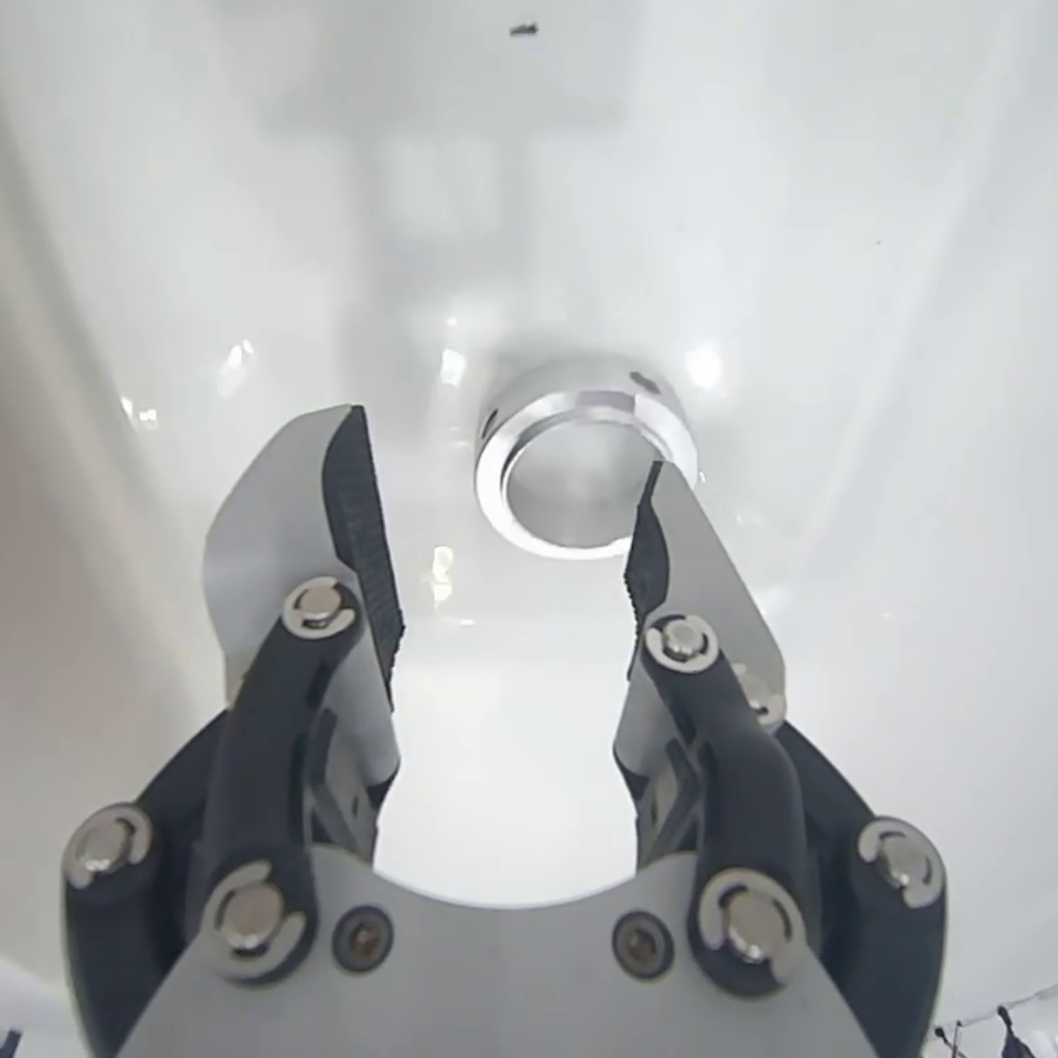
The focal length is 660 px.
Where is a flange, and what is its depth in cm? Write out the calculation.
Pixel: (574, 439)
Edge pixels: (476, 494), (687, 424)
Span in the image = √((687 − 476)² + (494 − 424)²) = 222 px
Physical span ≈ 4.8 cm
Distance from the camera = focal length × physical span ÷ span in the image = 660 × 4.8 ÷ 222 = 14.3 cm
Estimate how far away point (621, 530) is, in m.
0.154
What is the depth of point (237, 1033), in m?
0.053
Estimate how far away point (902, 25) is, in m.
0.104
